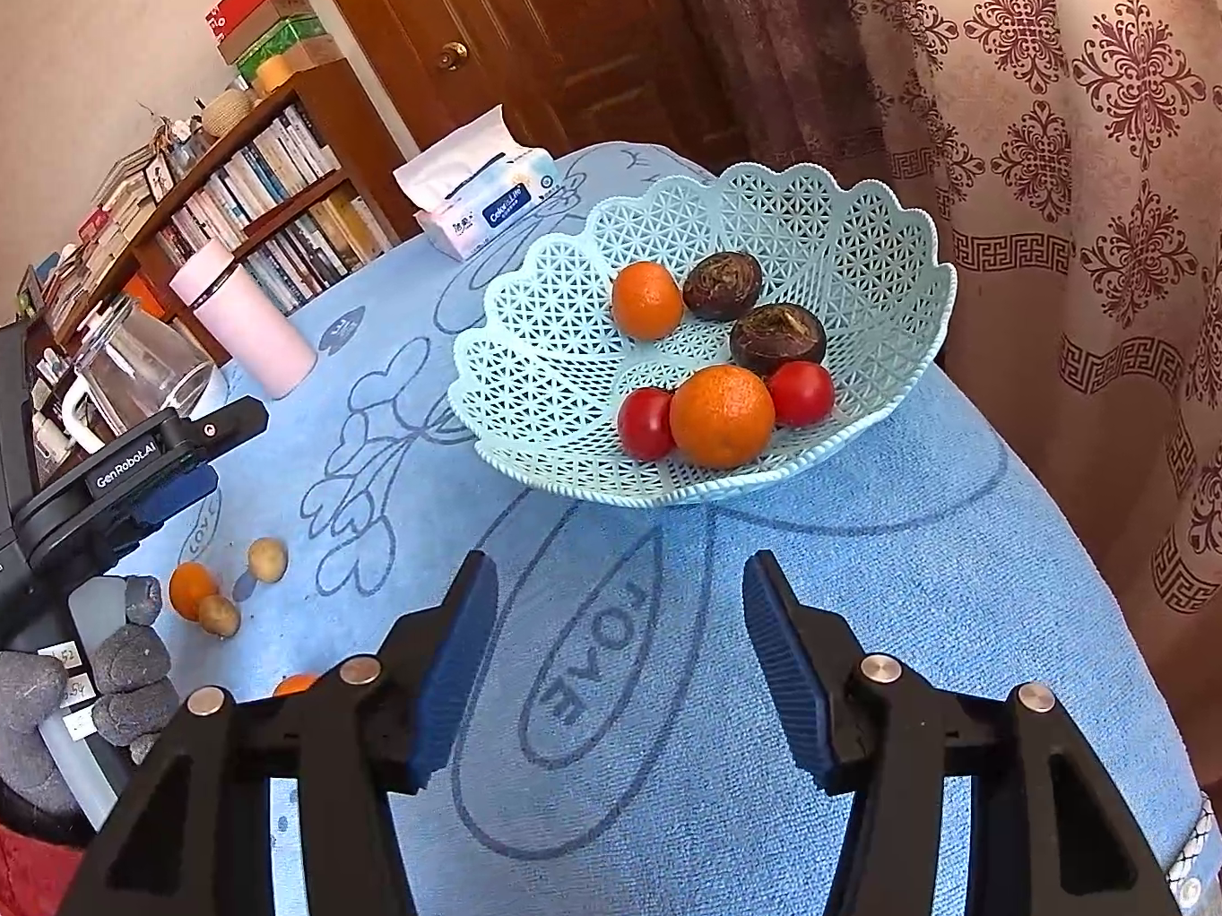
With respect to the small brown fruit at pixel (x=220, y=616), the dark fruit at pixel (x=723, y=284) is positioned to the right in the frame.
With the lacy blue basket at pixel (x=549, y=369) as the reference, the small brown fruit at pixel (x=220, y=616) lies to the left in the picture.
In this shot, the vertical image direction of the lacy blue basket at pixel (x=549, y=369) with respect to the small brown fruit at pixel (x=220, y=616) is up.
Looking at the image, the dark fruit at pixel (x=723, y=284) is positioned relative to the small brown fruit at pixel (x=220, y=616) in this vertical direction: up.
